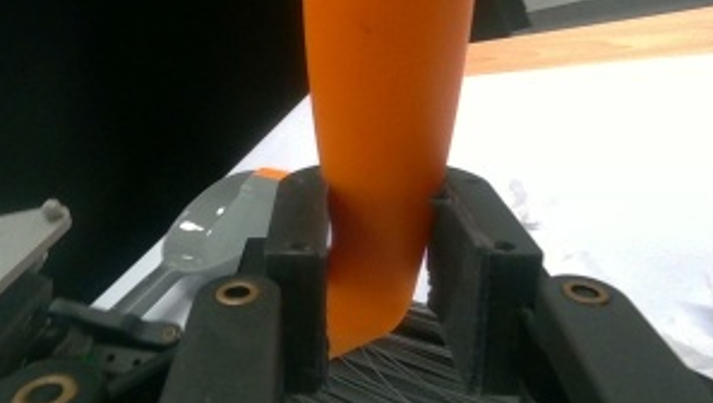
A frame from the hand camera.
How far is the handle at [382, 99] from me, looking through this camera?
85 millimeters

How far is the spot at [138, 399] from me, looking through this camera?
65 millimeters

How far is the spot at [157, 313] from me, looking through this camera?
455 millimeters

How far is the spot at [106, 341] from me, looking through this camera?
192 millimeters

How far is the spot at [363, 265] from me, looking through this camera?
104 millimeters

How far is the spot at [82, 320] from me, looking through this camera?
192 millimeters

